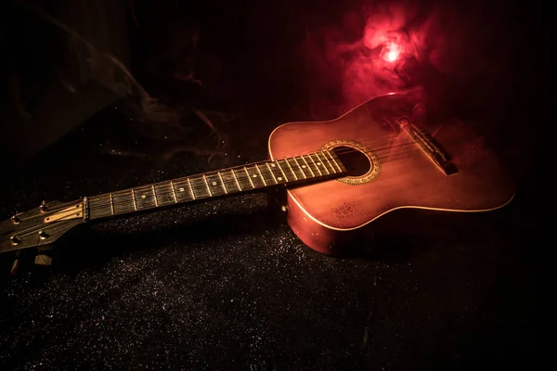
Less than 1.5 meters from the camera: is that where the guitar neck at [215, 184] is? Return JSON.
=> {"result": true}
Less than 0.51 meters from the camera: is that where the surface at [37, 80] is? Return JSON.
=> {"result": false}
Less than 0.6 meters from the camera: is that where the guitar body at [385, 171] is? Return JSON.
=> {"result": false}
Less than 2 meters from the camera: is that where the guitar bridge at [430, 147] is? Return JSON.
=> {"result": true}
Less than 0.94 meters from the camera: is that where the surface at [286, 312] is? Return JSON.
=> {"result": true}
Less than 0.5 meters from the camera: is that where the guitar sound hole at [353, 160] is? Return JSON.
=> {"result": false}
